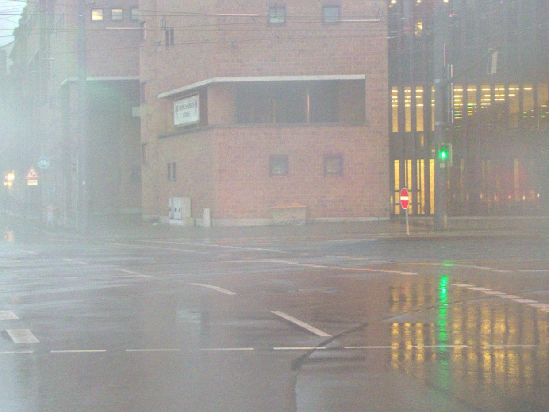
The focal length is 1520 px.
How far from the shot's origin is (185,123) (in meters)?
77.1

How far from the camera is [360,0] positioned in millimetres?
66912

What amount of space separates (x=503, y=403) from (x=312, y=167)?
1004 inches

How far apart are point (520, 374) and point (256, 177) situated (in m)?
25.9

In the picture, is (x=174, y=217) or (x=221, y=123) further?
(x=174, y=217)

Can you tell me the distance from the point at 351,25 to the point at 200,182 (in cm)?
1127

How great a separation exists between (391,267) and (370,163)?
3986 cm

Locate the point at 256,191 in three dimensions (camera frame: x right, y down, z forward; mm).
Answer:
(-795, -639, 67105)

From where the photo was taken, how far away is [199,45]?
2833 inches

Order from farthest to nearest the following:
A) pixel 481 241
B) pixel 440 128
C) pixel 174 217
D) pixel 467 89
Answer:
pixel 174 217
pixel 440 128
pixel 467 89
pixel 481 241

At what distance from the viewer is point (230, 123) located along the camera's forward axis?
68070mm

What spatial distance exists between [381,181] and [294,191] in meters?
3.89

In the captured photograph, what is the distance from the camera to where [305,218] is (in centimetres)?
6568

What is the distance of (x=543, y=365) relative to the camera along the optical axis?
43.0 m

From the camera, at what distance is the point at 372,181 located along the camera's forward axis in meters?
67.0

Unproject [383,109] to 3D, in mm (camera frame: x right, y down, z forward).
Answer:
(4778, -4210, 66890)

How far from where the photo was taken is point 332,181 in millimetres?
66959

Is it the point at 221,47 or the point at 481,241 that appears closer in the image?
the point at 481,241

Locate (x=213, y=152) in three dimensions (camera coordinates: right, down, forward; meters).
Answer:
(-2.84, -2.48, 69.92)

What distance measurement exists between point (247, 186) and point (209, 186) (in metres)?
4.04

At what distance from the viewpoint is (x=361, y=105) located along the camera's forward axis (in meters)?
69.1

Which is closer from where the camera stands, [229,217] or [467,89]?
[467,89]

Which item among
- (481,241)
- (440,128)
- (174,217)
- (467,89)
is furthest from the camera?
(174,217)
